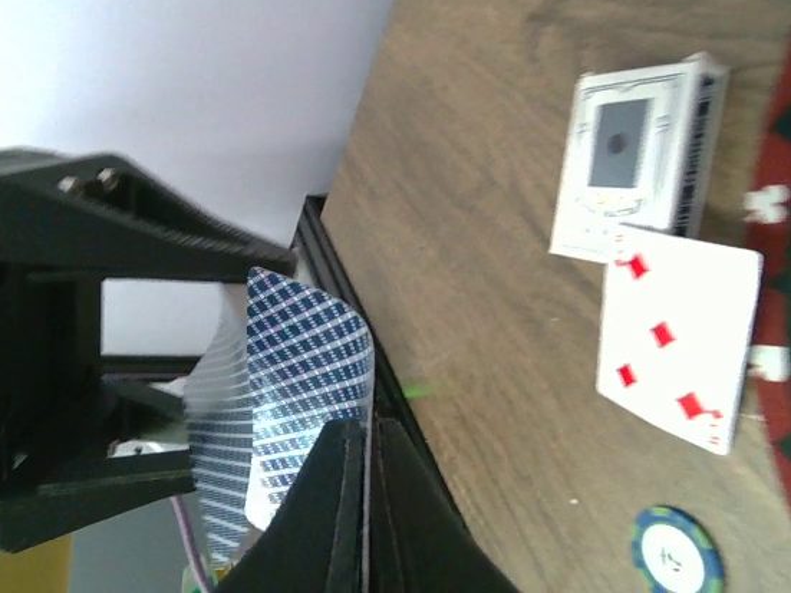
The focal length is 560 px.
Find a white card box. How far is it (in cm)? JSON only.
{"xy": [645, 125], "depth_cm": 24.5}
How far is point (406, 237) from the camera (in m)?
0.47
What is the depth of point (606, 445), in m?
0.27
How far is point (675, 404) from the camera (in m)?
0.24
